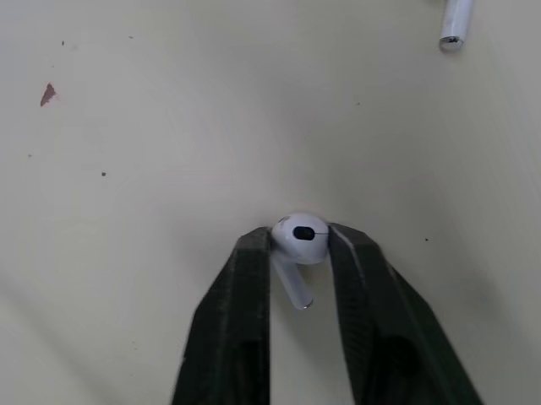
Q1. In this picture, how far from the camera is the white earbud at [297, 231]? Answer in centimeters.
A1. Roughly 9.5 cm from the viewpoint.

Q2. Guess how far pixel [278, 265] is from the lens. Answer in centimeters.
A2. Maybe 9.7 cm.

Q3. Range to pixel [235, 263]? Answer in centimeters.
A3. Roughly 7.6 cm.

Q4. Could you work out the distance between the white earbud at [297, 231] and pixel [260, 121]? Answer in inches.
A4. Around 1.4 in, point to point.

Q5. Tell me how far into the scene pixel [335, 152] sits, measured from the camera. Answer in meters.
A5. 0.101 m or so.

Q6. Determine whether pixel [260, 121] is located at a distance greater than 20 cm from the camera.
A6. no

